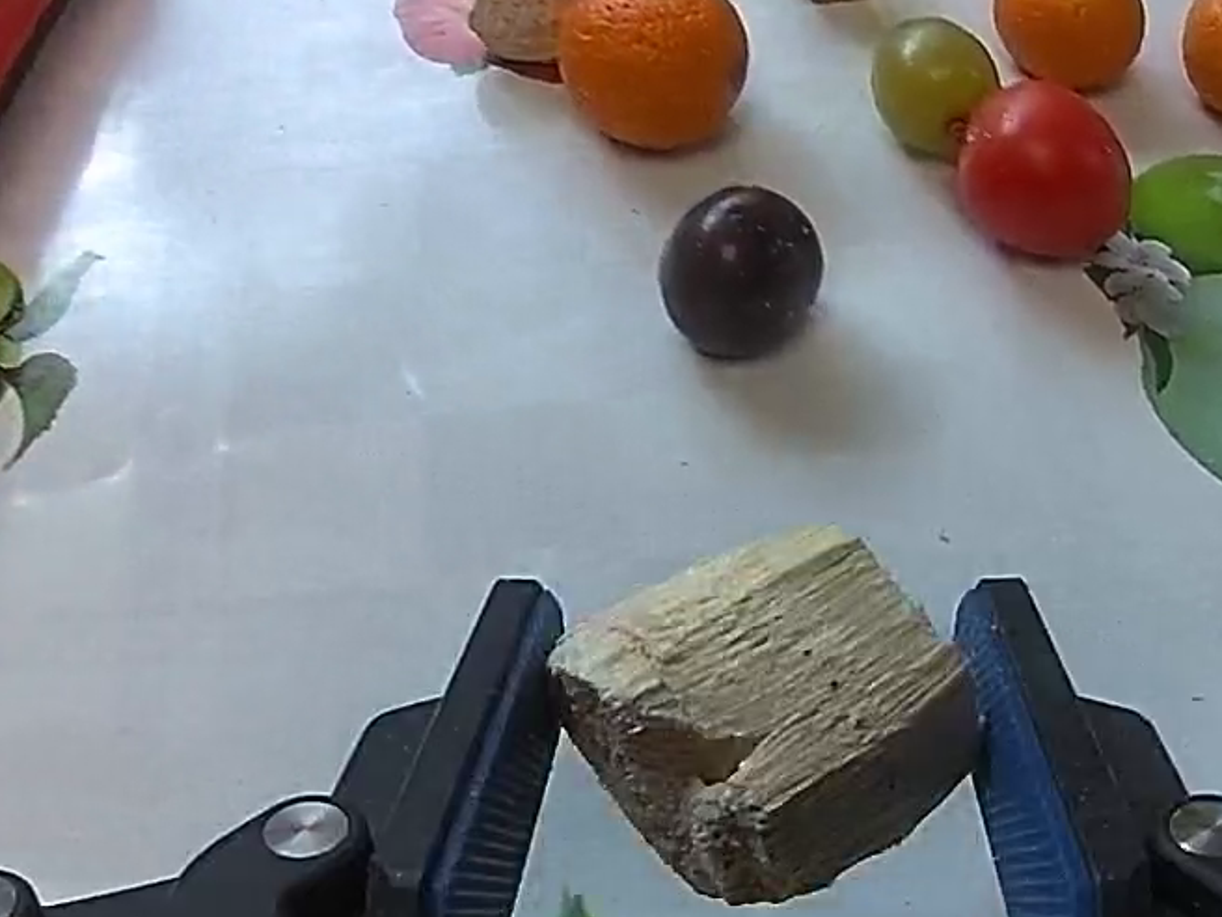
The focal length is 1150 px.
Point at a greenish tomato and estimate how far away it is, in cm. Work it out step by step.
Pixel: (930, 69)
Endpoints: (892, 133), (963, 26)
Span in pixels = sqrt((963 - 892)^2 + (133 - 26)^2) = 128 px
True span ≈ 2.6 cm
Depth = focal length * true span / span in pixels = 1150 * 2.6 / 128 = 23.4 cm
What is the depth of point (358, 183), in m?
0.211
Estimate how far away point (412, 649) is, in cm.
15.5
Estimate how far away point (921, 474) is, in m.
0.183
